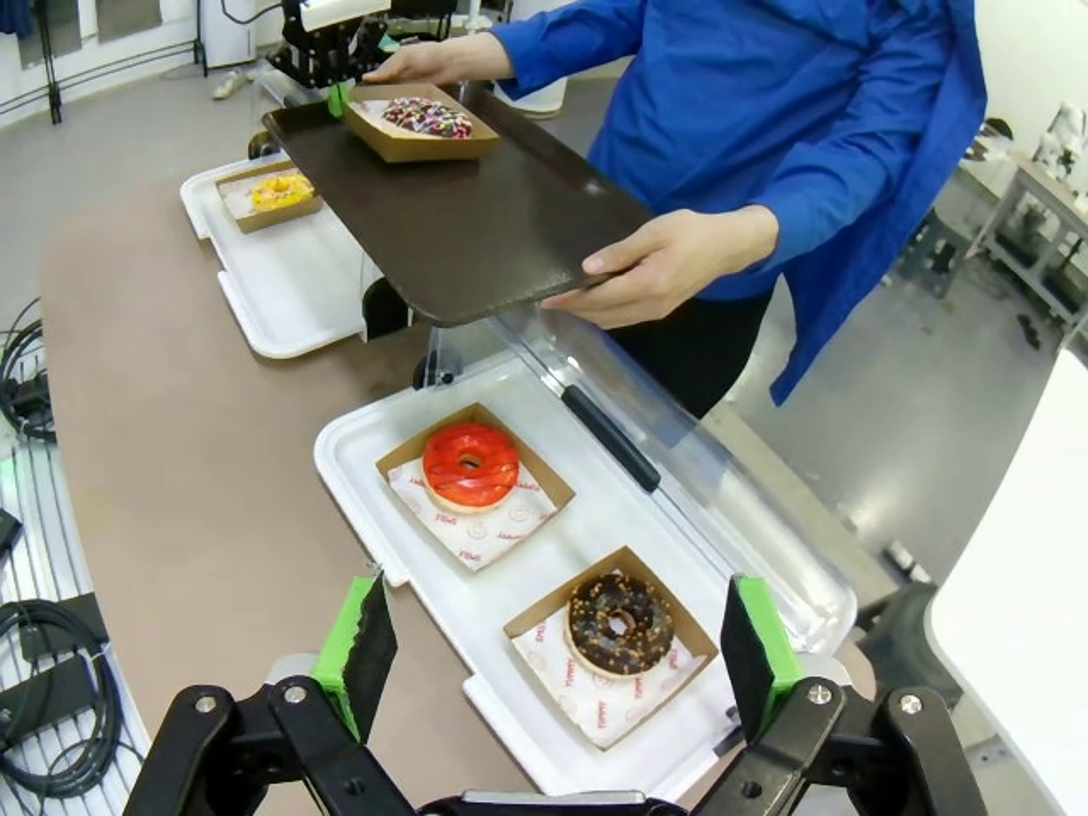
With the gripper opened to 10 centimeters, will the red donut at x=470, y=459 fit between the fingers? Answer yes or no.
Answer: yes
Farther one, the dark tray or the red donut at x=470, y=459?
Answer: The more distant is the red donut.
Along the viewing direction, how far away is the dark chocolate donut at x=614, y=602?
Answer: I'd estimate 50.7 centimeters.
